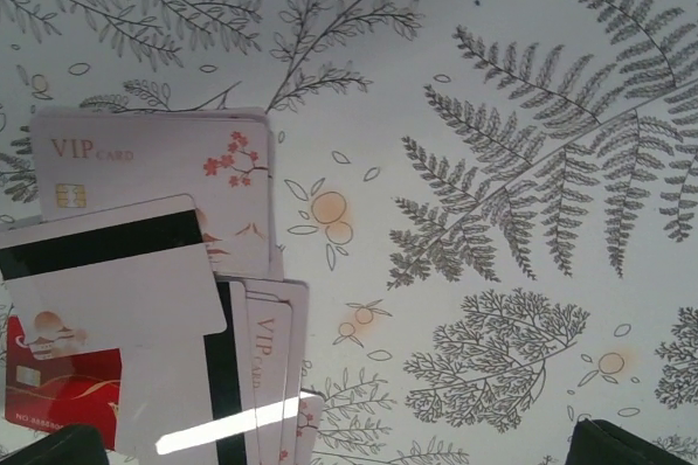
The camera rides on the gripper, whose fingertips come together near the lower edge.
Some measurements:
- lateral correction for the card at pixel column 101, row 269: Left 9.4 cm
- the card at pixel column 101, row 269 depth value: 19.4 cm
